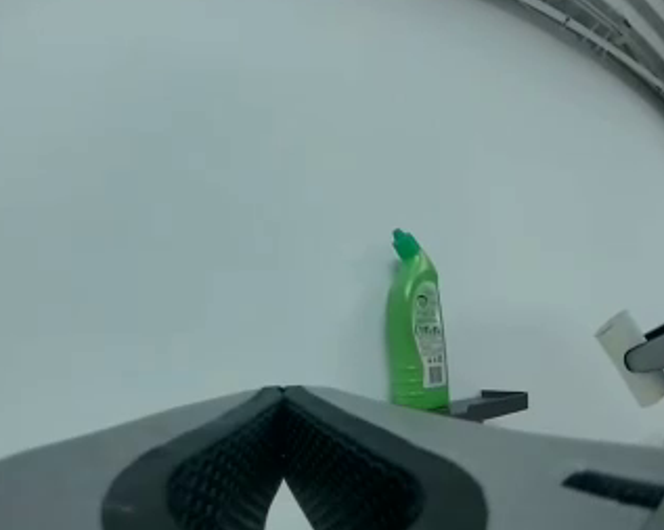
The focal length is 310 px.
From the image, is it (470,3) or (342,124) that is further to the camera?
(470,3)

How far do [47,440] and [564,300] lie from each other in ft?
2.79

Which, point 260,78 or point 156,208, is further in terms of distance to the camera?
point 260,78

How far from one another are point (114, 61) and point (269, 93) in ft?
0.99

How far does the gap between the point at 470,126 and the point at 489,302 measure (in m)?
0.38

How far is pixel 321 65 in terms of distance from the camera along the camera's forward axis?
1.838 feet

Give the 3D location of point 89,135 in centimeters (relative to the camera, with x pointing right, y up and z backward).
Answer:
(-36.7, 19.6, -36.8)

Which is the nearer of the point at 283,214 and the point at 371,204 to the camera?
the point at 283,214

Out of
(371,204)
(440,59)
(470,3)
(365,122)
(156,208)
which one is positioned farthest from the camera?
(470,3)

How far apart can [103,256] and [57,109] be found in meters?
0.29

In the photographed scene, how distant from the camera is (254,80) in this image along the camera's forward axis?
495mm

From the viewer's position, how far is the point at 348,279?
1.439 ft

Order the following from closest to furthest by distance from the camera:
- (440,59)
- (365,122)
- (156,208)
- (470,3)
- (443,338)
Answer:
(156,208) → (443,338) → (365,122) → (440,59) → (470,3)

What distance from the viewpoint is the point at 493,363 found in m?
0.48

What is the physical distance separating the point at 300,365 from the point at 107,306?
0.817 ft

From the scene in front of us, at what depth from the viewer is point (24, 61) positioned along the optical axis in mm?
355

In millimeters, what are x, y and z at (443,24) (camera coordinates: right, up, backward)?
(363, 711, -792)

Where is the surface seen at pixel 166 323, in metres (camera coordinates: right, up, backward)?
(-0.195, -0.074, -0.344)

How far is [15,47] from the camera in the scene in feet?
1.16

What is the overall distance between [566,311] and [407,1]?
0.94m

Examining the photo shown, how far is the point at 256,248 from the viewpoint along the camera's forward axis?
0.41m

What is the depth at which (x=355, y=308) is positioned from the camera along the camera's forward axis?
1.410 feet

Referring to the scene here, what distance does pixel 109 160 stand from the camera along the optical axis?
370 millimetres
